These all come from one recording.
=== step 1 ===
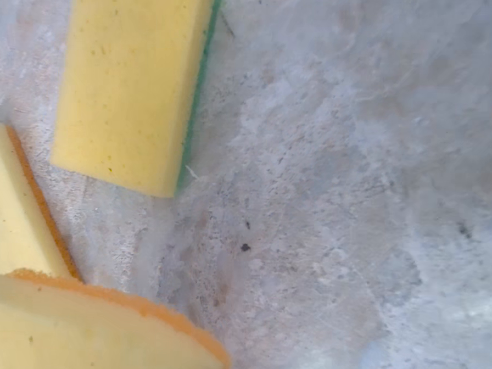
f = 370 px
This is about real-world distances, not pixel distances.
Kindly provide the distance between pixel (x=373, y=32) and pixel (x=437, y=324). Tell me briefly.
I get 10.4 centimeters.
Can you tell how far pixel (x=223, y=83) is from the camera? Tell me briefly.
Maybe 17.5 centimeters.
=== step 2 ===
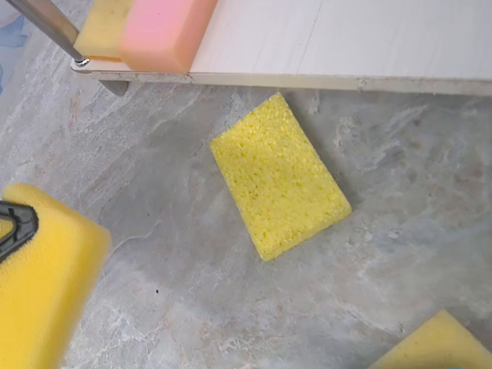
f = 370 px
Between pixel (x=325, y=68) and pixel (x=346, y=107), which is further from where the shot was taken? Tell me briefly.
Pixel (x=346, y=107), by depth.
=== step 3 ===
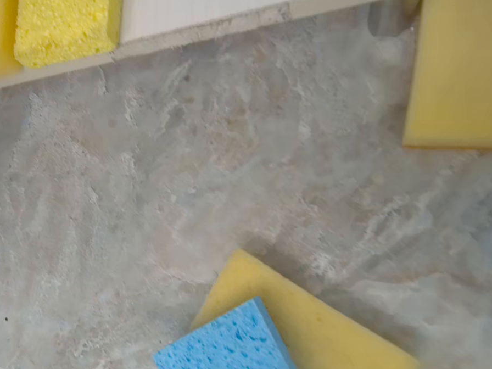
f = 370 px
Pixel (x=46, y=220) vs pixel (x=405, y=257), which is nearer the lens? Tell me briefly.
It looks like pixel (x=405, y=257) is nearer.
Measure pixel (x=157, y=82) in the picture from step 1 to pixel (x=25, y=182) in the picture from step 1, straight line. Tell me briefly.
Straight line: 10.5 centimeters.
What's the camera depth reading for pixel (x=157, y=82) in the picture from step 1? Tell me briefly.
It's about 16.2 centimeters away.
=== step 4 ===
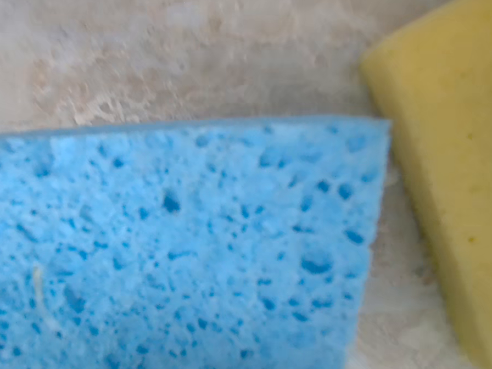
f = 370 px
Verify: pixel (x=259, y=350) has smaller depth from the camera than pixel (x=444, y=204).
yes
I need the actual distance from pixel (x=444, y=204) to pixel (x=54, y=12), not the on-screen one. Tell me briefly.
Looks like 15.0 centimeters.
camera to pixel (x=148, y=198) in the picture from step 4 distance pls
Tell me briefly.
It's 5.9 centimeters away.
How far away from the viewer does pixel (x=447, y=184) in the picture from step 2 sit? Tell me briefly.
Its depth is about 30.0 centimeters.
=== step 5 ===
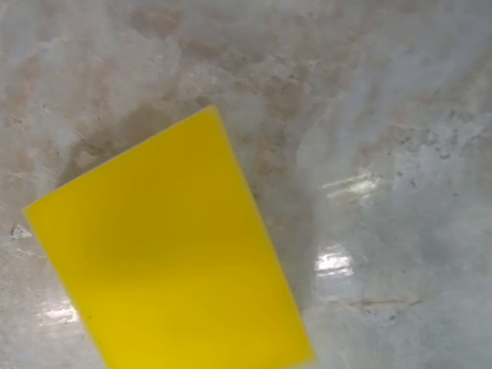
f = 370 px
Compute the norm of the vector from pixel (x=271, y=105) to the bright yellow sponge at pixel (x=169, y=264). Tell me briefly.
I get 6.1 centimeters.
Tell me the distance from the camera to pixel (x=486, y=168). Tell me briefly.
The camera is 14.2 centimeters from pixel (x=486, y=168).
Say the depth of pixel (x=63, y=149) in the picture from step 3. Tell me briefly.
Looks like 31.1 centimeters.
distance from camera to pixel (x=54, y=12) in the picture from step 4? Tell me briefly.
13.7 centimeters.
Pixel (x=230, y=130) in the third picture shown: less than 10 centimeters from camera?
no
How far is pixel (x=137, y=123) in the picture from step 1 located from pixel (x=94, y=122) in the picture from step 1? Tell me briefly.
Somewhere around 2.4 centimeters.
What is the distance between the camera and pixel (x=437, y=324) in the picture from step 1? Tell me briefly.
I'd say 15.0 centimeters.
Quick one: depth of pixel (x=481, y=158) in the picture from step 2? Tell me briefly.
Roughly 30.0 centimeters from the viewpoint.
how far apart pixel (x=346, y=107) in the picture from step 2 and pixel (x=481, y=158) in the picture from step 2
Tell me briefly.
About 10.1 centimeters, straight-line.
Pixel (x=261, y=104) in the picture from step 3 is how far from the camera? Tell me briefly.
Approximately 28.0 centimeters.
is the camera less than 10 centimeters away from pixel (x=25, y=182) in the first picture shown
no
